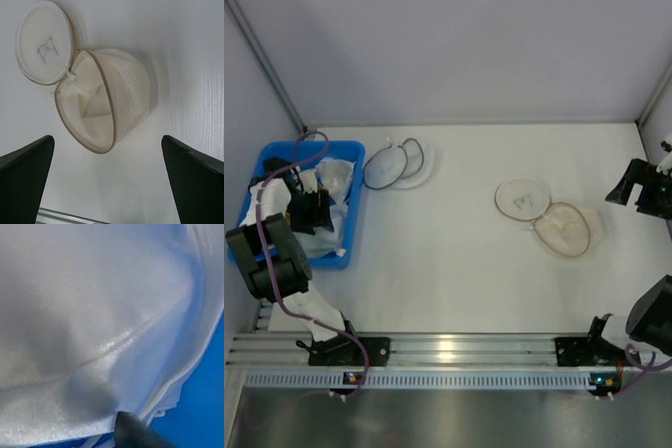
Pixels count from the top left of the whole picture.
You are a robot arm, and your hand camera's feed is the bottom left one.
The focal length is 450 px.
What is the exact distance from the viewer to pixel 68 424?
0.438ft

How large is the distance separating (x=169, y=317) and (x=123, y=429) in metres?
0.034

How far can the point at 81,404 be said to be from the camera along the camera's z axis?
129 millimetres

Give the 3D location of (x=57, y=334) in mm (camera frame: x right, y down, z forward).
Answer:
(-14, 0, 118)

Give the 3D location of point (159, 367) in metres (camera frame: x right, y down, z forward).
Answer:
(0.014, 0.010, 0.145)

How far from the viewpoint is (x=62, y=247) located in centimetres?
11.6

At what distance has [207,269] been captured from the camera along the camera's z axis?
157mm

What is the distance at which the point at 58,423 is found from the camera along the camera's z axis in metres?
0.132

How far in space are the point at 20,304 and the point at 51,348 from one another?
0.014 metres

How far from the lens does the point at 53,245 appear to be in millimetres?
115

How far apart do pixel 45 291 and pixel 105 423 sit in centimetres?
4.6

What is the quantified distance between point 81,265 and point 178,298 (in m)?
0.031

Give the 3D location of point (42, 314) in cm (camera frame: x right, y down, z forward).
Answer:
(-1.8, -0.6, 11.6)

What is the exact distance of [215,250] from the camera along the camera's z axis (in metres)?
0.158

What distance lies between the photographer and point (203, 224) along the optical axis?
6.04 inches

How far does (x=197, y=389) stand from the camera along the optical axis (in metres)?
0.228

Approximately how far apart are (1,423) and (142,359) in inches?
1.78
